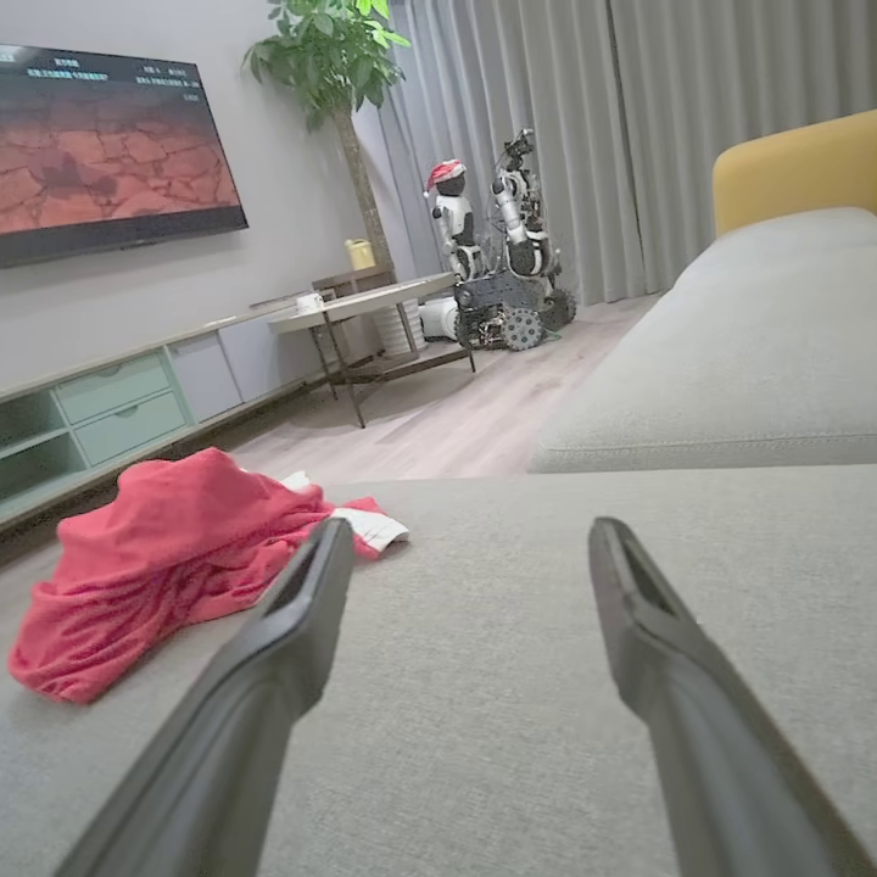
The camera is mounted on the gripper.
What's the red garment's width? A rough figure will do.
0.10 metres.

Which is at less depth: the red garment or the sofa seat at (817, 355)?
The red garment.

